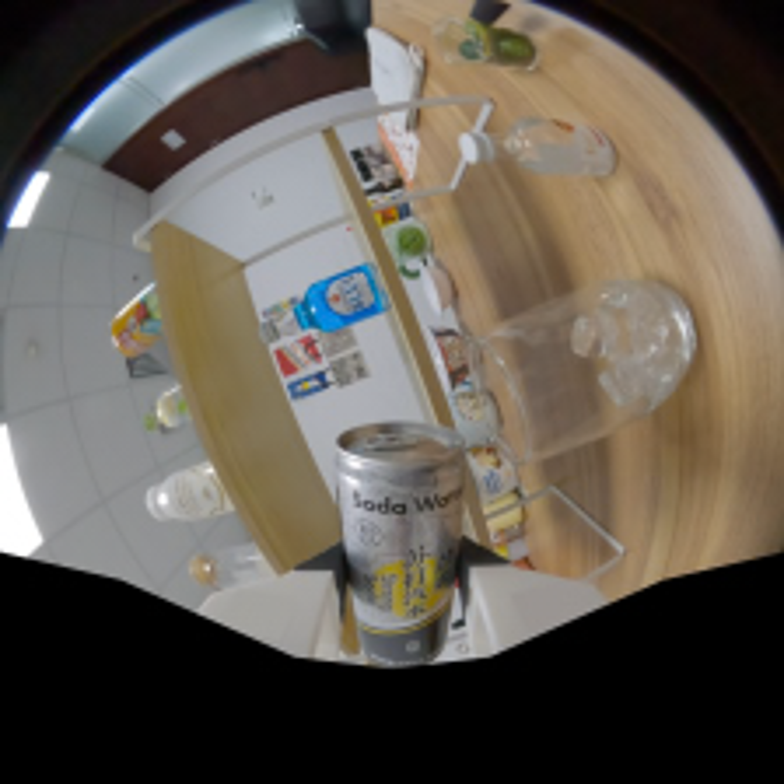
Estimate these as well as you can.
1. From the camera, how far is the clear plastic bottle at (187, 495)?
222 mm
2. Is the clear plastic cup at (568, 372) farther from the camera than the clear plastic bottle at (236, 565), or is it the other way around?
the clear plastic bottle
